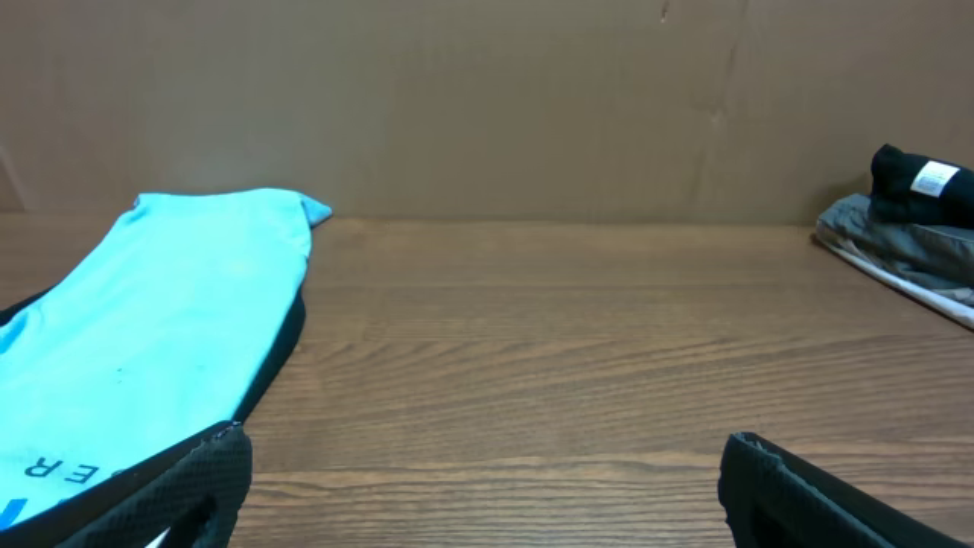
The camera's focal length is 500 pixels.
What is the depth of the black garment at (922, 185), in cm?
54.6
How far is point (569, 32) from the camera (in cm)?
54.1
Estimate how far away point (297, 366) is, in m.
0.37
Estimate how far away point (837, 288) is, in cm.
53.5
